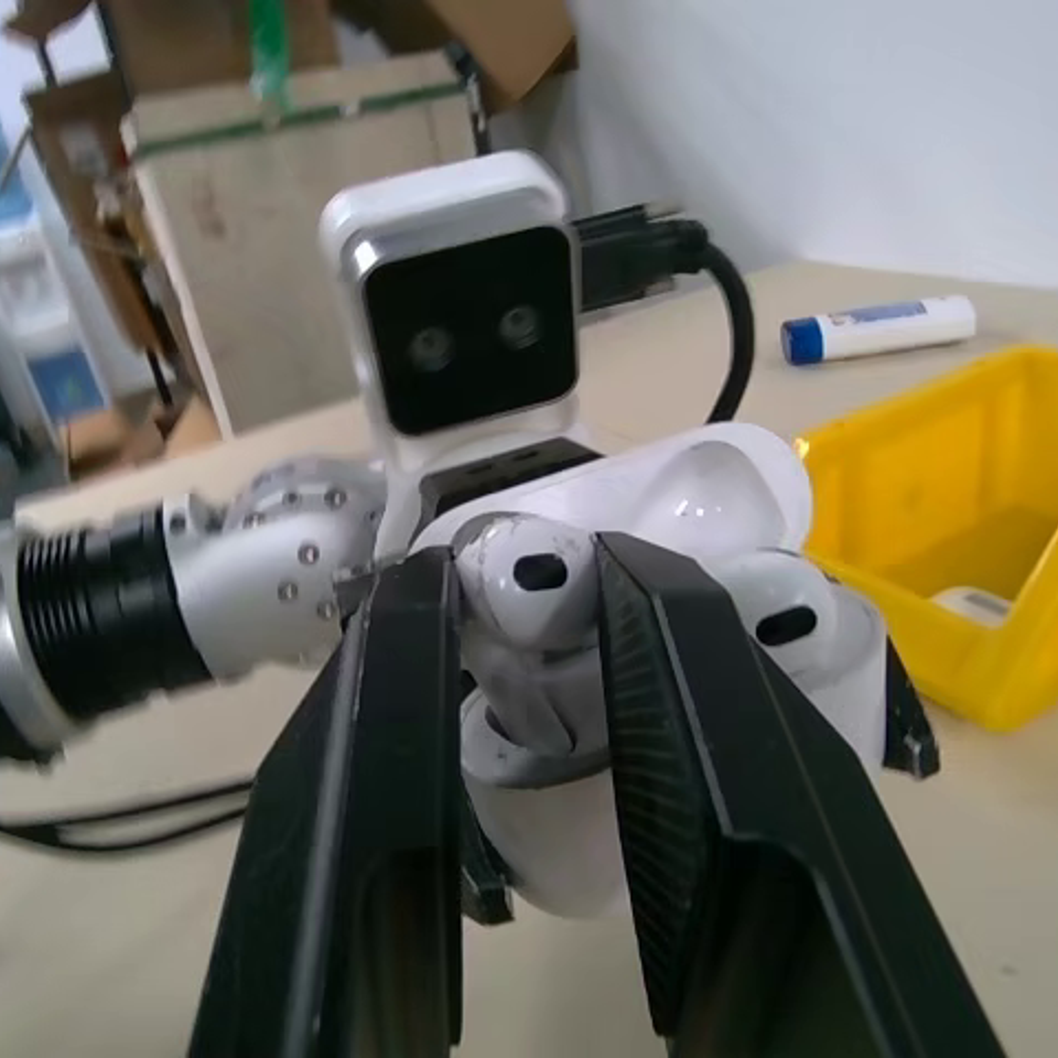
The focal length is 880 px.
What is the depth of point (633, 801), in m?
0.075
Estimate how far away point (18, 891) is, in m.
0.301
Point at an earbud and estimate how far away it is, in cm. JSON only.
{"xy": [527, 567], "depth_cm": 9.8}
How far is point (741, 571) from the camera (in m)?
0.106
